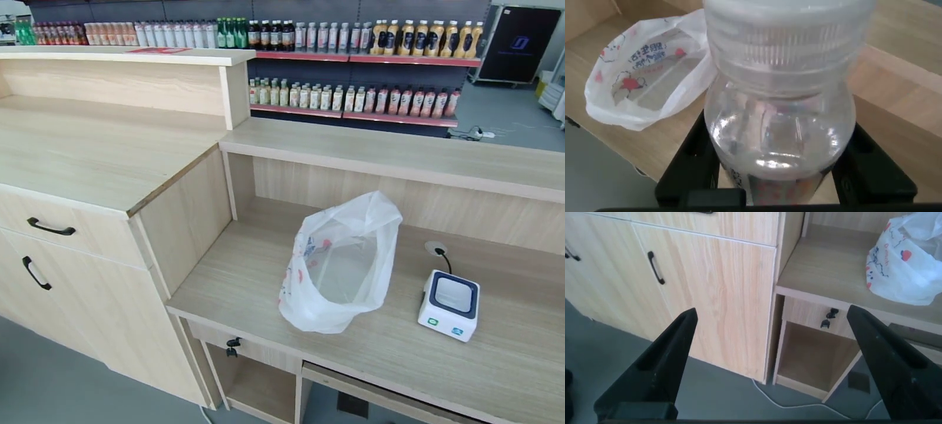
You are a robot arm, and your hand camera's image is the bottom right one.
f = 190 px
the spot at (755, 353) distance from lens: 81.4 centimeters
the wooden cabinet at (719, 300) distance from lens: 65.7 centimeters
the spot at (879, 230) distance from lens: 72.3 centimeters
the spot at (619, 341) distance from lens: 121.0 centimeters
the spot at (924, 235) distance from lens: 57.8 centimeters
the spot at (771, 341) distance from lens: 75.2 centimeters
